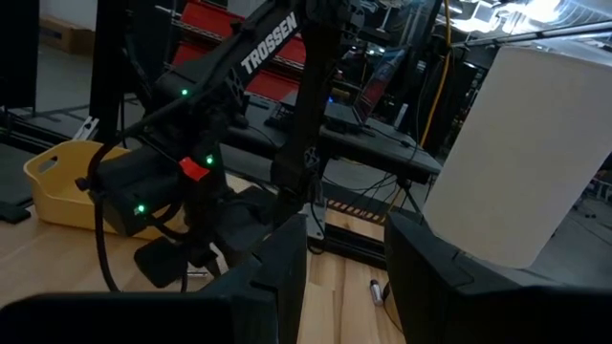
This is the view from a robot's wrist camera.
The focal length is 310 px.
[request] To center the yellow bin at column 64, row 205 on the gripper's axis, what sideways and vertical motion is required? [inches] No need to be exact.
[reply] Left 13in, then down 5in
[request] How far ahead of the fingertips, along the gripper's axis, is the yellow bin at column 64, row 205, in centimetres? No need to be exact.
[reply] 27cm
